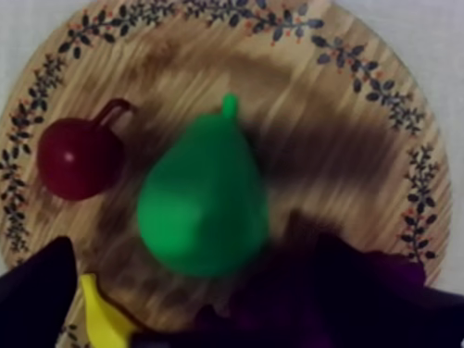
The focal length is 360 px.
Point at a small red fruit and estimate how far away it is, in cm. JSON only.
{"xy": [79, 159], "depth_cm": 19.0}
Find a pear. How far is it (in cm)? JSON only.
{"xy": [204, 208], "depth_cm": 16.3}
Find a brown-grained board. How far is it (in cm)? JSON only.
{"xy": [337, 111], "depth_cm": 19.1}
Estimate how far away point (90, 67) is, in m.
0.22
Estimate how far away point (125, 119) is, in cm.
22.6
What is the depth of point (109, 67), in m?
0.22
